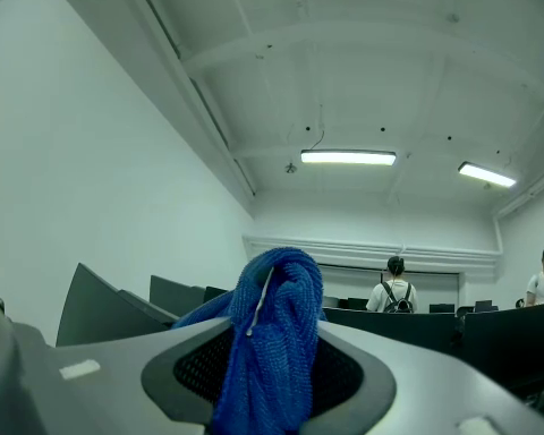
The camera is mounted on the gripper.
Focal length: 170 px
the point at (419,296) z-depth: 7.4 ft
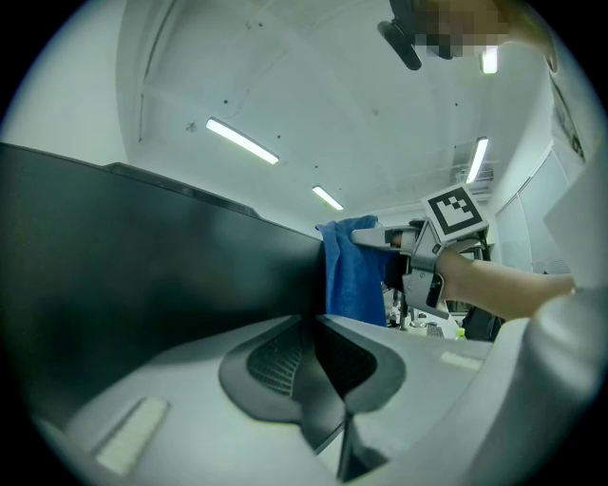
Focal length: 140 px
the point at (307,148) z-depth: 8.0 ft
